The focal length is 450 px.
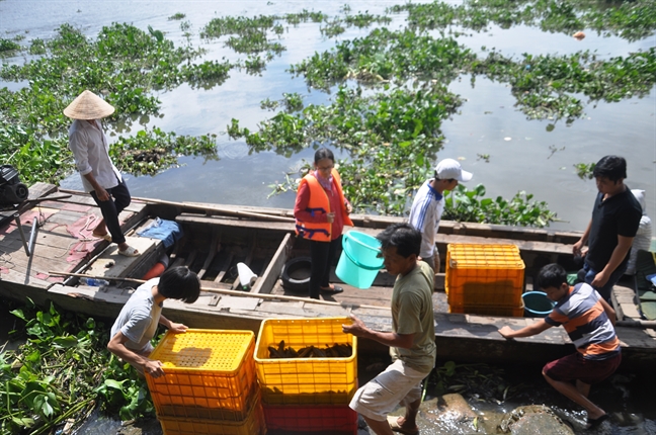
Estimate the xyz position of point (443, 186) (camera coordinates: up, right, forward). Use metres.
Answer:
(0.25, 0.93, 3.65)

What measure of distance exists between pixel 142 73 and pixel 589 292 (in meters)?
16.6

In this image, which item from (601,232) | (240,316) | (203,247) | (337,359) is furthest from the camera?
(203,247)

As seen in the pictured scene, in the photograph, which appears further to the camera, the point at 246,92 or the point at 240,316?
the point at 246,92

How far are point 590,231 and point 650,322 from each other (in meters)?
0.85

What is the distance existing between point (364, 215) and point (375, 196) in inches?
85.4

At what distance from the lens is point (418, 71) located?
1443 cm

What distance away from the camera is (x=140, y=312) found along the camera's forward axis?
2.95m

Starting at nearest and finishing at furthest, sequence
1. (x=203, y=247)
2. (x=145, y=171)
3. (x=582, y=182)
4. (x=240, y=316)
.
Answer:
(x=240, y=316)
(x=203, y=247)
(x=582, y=182)
(x=145, y=171)

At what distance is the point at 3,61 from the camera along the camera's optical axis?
20641 millimetres

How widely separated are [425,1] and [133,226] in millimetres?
29060

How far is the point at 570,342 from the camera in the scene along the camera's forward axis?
11.8 feet

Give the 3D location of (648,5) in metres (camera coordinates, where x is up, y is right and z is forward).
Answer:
(9.30, 14.05, 19.86)

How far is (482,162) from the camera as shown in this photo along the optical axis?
29.6ft

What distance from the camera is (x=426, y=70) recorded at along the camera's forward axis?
14.4 meters

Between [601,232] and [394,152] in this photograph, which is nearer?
[601,232]

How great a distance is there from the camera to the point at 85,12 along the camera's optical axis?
3244cm

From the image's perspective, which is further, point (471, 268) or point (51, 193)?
point (51, 193)

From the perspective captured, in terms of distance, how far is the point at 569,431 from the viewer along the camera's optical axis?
3.37m

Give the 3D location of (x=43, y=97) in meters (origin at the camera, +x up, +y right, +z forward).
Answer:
(3.37, -8.01, 12.73)

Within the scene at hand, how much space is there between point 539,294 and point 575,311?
4.29 ft

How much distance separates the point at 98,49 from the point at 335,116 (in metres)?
13.5

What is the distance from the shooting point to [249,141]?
10.4 m
